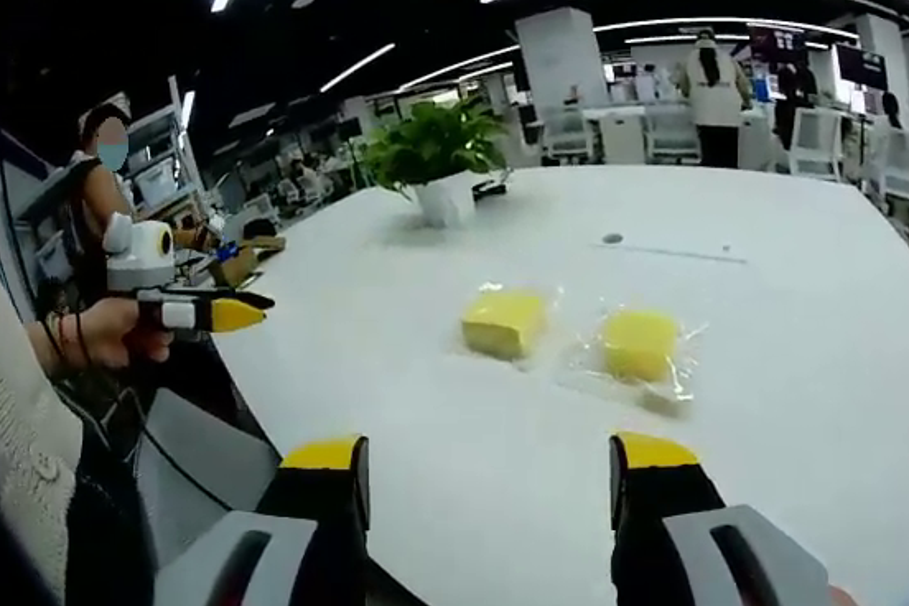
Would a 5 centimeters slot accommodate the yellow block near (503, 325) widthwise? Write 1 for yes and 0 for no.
0
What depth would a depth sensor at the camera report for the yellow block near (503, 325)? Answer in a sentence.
The picture puts the yellow block near (503, 325) at a depth of 40.3 centimeters.
